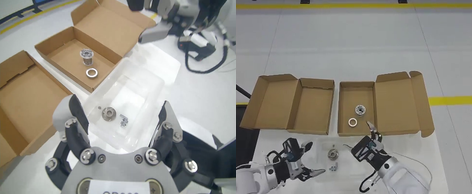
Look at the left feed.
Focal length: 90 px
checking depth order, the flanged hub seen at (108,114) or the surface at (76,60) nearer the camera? the flanged hub seen at (108,114)
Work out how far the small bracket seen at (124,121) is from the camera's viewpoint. approx. 34.8 centimetres
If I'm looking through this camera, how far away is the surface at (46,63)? approx. 39.3 centimetres
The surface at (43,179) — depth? approx. 24.1 centimetres
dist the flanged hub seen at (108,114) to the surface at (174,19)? approx. 31.5 centimetres
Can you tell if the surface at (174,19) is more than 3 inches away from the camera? yes
